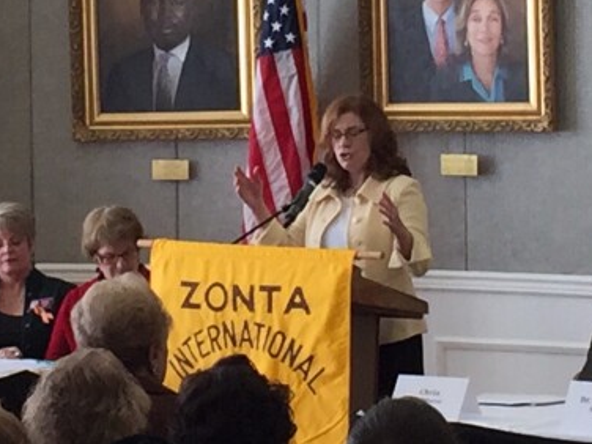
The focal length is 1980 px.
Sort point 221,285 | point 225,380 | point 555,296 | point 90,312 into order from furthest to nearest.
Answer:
1. point 555,296
2. point 221,285
3. point 90,312
4. point 225,380

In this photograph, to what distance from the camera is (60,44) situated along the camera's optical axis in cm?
980

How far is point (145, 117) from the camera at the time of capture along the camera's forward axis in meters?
9.61

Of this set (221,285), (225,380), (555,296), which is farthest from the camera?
(555,296)

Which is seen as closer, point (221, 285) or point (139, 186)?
point (221, 285)

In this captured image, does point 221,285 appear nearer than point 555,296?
Yes

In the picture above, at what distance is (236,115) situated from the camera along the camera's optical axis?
946cm

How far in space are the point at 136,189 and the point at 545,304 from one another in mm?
2141

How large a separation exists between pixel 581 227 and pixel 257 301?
2675 millimetres

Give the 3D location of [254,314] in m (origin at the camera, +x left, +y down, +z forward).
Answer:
(0.14, 0.31, 6.62)

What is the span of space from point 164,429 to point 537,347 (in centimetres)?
377

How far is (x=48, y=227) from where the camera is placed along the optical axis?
32.4 ft

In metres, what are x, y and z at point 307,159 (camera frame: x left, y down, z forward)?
(-0.05, -0.28, 9.00)

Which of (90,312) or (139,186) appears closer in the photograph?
(90,312)

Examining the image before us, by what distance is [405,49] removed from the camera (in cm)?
912

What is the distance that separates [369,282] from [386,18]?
2726 millimetres

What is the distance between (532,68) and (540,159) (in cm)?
42

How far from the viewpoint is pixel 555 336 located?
888 centimetres

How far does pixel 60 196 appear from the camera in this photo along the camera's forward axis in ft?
32.3

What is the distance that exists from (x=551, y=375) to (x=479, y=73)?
1.40 m

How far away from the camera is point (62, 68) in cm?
981

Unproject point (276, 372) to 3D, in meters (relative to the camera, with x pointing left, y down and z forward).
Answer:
(0.06, 0.49, 6.55)

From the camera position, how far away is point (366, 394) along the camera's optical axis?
21.9 ft
